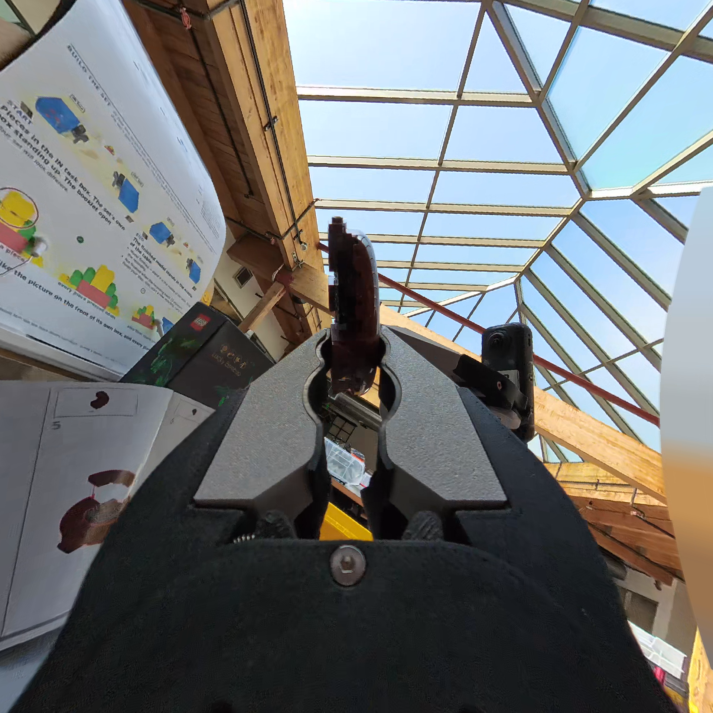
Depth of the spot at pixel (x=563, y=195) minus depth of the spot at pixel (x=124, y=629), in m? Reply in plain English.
4.71 meters behind.
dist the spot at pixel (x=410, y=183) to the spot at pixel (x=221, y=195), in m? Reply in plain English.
Roughly 2.97 meters.
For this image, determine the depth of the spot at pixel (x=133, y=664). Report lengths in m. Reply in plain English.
Estimated at 0.04 meters.
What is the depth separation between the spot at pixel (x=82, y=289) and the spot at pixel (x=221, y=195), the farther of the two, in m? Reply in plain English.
About 4.40 meters.
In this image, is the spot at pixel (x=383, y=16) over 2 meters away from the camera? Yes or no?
yes
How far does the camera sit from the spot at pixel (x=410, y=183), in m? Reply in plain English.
Maybe 4.67 meters.
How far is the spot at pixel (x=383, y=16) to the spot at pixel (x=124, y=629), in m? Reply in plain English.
4.52 meters or so.
